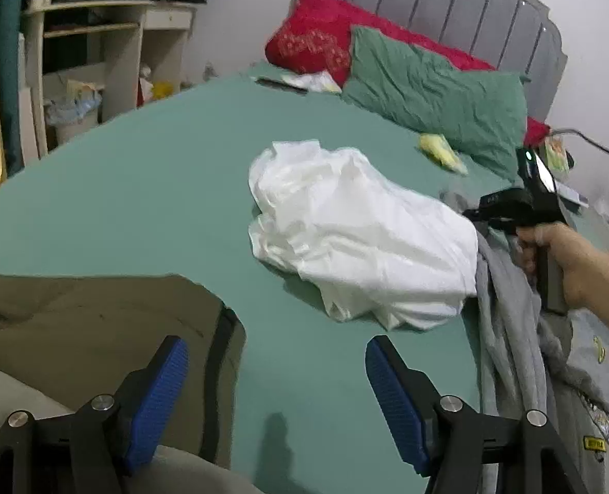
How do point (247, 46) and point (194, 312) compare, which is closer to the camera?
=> Point (194, 312).
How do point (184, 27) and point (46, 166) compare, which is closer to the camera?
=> Point (46, 166).
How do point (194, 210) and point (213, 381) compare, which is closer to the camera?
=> Point (213, 381).
